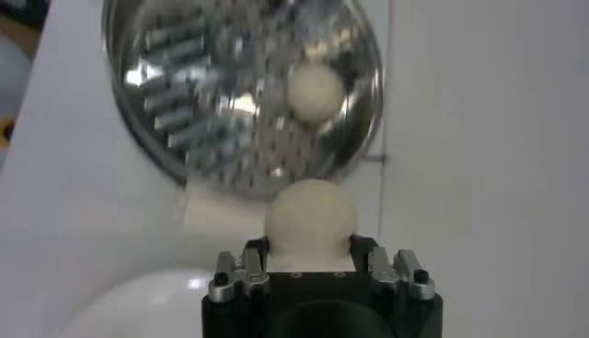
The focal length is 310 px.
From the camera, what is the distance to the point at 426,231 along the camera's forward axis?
0.61 m

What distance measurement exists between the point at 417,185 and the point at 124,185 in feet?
1.74

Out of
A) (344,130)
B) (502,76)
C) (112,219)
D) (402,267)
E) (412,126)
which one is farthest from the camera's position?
(502,76)

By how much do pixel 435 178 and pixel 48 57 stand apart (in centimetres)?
70.4

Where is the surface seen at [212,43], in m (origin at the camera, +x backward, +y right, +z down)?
(-0.369, -0.104, -0.157)

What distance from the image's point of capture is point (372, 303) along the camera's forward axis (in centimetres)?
14.5

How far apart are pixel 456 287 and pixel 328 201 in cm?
53.3

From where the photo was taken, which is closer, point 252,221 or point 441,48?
point 252,221

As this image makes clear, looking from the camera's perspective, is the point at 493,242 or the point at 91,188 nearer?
the point at 91,188

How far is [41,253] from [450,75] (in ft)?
2.68

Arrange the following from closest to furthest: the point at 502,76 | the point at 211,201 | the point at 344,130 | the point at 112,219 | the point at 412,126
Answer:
the point at 211,201 → the point at 344,130 → the point at 112,219 → the point at 412,126 → the point at 502,76

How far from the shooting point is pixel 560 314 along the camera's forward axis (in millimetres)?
707

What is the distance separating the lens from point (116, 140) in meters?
0.44

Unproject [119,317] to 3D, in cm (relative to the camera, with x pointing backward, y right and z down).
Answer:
(-39.9, -23.6, 19.1)

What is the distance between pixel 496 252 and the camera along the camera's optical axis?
67.9cm

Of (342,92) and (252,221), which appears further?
(342,92)

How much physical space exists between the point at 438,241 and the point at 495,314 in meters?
0.21

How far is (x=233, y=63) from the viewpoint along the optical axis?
37.7cm

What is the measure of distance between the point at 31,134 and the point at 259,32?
0.33 m

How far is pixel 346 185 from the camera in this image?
565 millimetres

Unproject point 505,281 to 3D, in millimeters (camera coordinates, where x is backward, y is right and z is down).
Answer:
(-675, 463, 243)

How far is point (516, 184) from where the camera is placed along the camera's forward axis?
73.5 cm

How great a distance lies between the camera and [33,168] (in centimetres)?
39.5
